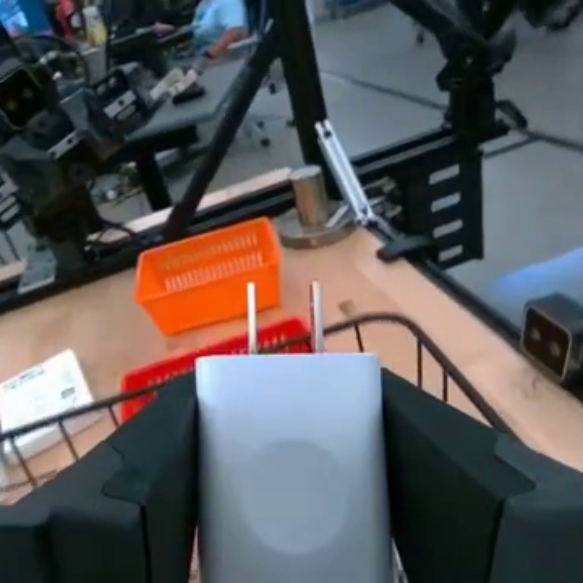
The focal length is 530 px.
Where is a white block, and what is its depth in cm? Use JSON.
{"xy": [285, 462], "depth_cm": 8.3}
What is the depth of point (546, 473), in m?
0.063
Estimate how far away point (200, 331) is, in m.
0.532
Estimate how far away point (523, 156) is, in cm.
244.4
